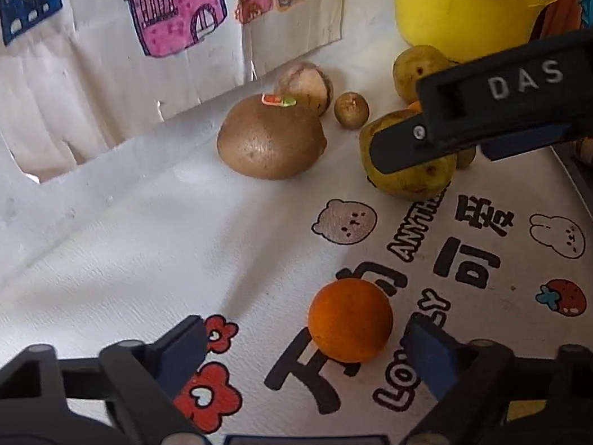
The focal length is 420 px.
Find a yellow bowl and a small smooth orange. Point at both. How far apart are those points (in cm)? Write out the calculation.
Yellow bowl: at (466, 25), depth ≈ 38.3 cm
Small smooth orange: at (350, 315), depth ≈ 15.2 cm
Difference across the image ≈ 28.6 cm
Depth difference = 38.3 − 15.2 = 23.1 cm
Distance = √(difference across the image² + depth difference²) = √(28.6² + 23.1²) = 36.8 cm
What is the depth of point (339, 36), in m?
0.428
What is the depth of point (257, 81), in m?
0.324
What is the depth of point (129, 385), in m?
0.076
